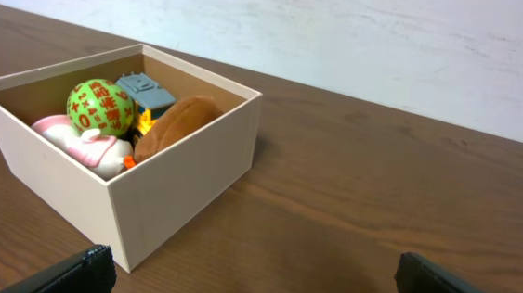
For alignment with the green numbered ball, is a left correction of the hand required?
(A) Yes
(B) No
A
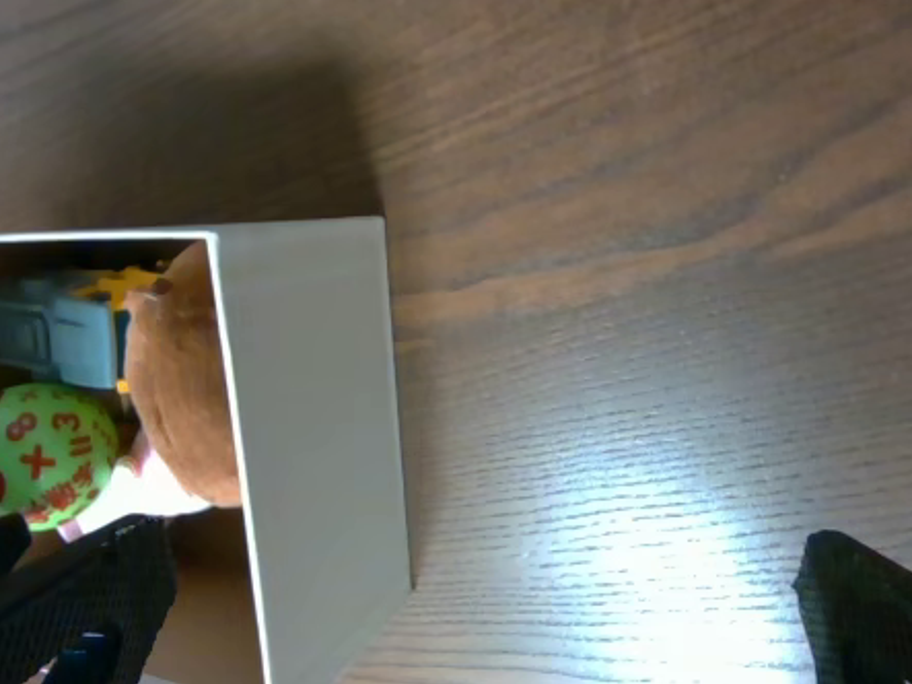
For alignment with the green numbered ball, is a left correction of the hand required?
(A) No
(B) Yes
B
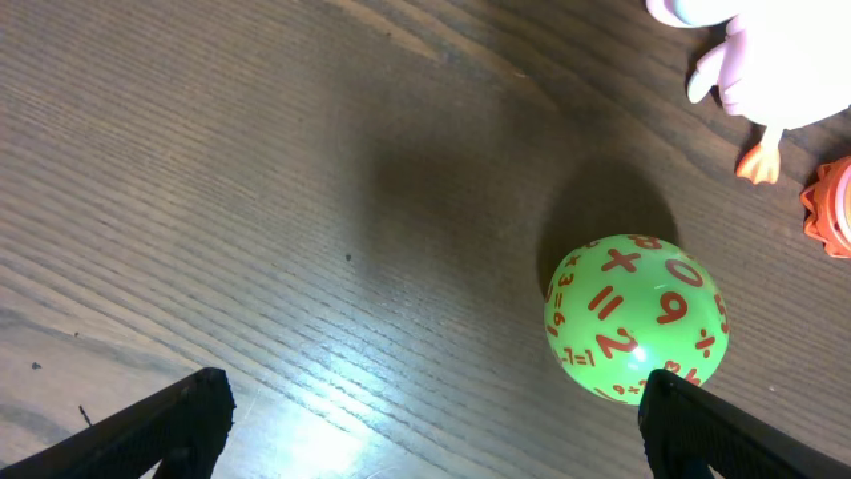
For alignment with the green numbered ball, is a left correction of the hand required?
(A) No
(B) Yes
A
